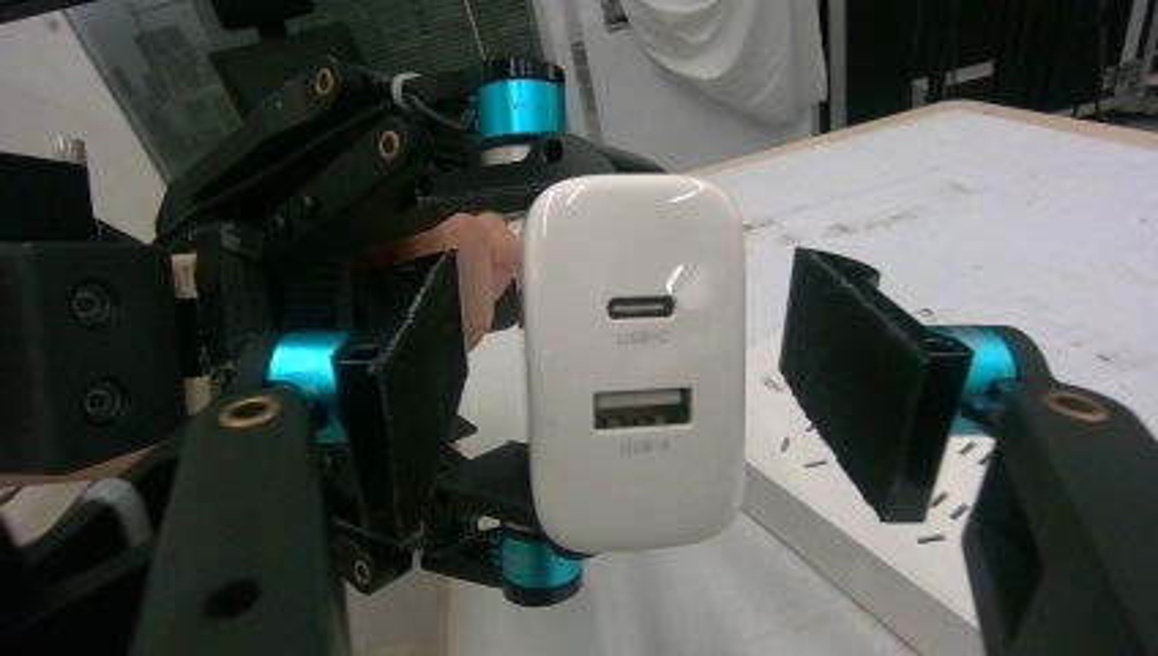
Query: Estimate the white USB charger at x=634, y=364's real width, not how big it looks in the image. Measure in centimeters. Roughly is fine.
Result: 3 cm
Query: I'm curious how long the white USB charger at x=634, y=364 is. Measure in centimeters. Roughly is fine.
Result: 5 cm
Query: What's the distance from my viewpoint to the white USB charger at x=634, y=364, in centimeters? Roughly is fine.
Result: 8 cm
